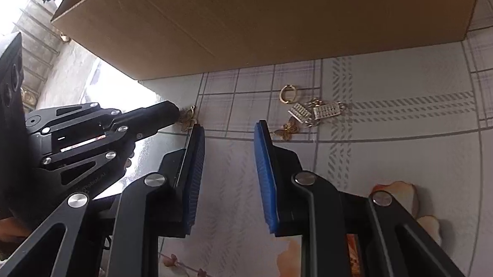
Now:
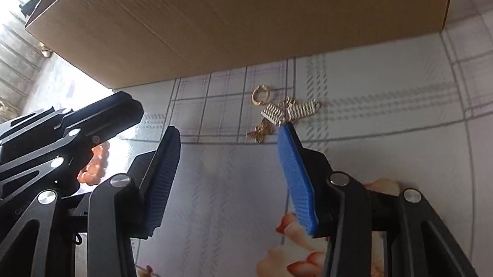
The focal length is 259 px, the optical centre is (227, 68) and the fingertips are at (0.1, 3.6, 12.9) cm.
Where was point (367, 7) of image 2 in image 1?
[395, 15]
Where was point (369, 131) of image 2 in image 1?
[389, 135]
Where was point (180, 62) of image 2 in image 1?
[208, 58]
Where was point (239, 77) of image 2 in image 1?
[267, 74]
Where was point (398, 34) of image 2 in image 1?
[422, 41]
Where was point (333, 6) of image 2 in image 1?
[363, 13]
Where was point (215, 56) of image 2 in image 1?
[243, 53]
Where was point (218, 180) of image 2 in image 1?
[244, 175]
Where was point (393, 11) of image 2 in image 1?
[420, 20]
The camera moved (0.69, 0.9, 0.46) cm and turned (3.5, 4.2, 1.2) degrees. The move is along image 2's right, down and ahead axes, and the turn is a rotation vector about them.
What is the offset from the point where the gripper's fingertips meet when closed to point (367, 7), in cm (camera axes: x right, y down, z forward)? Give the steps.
Same point in image 1: (395, 15)
Lens distortion: significant, but it mostly cancels in the depth
Without the rotation = (395, 15) rotated by (-3.5, -4.2, -1.2) degrees = (367, 30)
Shift in y = 30 - 7 = 23 px
Pixels from centre = 30 - 68 = -38 px
Depth = (focal length × move down - pixels from centre × move ahead) / shift = (259 × 0.9 - (-38) × 0.46) / 23 = (233.1 - (-17.48)) / 23 = 250.58 / 23 = 10.9 cm
Right of the camera ≈ 6.8 cm
Down from the camera ≈ -3.0 cm
From the fingertips = (right, down, depth) - fingertips = (6.8, -3.0, 10.9) - (0.1, 3.6, 12.9) = (6.7, -6.6, -2.0) cm
If I closed now, would that point be between the fingertips? no
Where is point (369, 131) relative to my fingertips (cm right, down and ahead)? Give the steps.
Same point in image 1: (389, 135)
Lens distortion: too large to triangulate
Depth ≈ 11.6 cm
Right of the camera ≈ 7.4 cm
Down from the camera ≈ 3.2 cm
From the fingertips = (right, down, depth) - fingertips = (7.4, 3.2, 11.6) - (0.1, 3.6, 12.9) = (7.3, -0.4, -1.3) cm
If I closed now, would that point be between the fingertips? no
